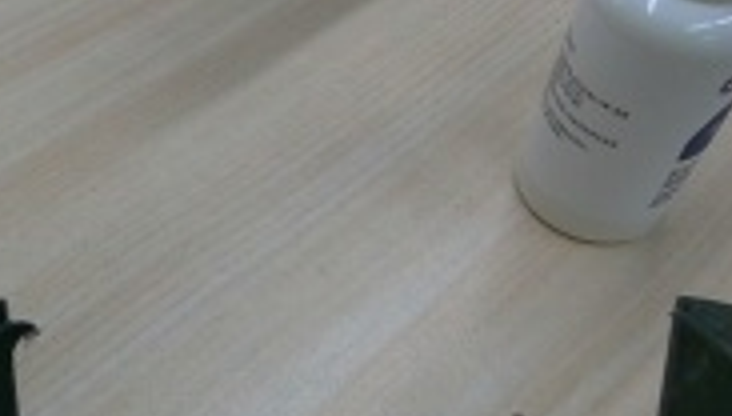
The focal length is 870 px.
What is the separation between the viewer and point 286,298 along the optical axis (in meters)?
0.164

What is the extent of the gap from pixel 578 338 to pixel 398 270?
36mm

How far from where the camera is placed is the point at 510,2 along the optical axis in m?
0.233

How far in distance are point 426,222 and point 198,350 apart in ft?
0.180

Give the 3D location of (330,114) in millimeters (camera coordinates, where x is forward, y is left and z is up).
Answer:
(199, 9, 21)

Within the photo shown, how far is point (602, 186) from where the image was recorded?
0.172 meters

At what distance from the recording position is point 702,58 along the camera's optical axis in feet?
0.487

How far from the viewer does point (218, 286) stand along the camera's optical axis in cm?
16.4

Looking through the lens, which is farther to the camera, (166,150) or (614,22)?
(166,150)

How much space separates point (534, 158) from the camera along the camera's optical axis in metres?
0.181

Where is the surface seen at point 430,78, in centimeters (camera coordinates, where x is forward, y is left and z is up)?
(21.0, -1.4, 3.0)

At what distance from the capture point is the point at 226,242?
0.172 m

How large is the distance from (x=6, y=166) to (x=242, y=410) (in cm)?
7.6

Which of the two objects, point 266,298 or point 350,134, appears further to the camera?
point 350,134

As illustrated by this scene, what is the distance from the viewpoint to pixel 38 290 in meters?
0.158

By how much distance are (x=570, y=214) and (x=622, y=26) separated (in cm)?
4.2

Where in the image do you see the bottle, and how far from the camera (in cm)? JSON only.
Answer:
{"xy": [650, 62], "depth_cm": 15.0}
